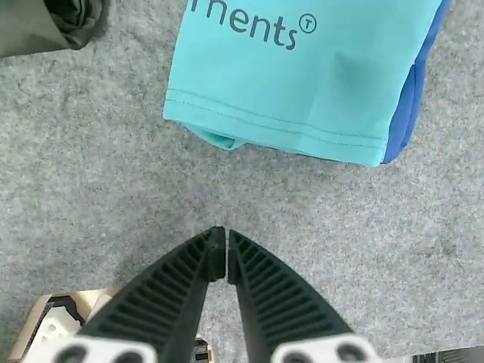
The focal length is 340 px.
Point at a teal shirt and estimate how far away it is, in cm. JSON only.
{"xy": [302, 84], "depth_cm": 21.2}
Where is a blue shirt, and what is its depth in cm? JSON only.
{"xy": [408, 113], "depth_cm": 23.1}
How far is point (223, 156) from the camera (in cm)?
25.0
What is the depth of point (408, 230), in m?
0.29
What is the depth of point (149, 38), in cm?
22.7
